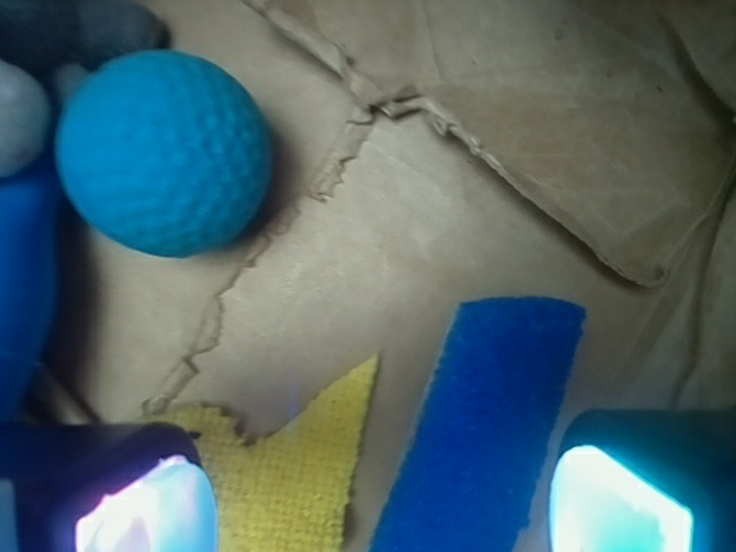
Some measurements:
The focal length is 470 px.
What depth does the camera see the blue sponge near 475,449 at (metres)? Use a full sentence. The z-distance from the camera to the blue sponge near 475,449 is 0.092 metres.
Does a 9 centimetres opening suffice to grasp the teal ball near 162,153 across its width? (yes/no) Yes.
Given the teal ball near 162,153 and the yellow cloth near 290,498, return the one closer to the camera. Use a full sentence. From the camera's viewpoint, the closer of the teal ball near 162,153 and the yellow cloth near 290,498 is the teal ball.
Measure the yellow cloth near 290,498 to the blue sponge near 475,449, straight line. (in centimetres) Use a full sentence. The real-world distance between the yellow cloth near 290,498 and the blue sponge near 475,449 is approximately 4.4 centimetres.
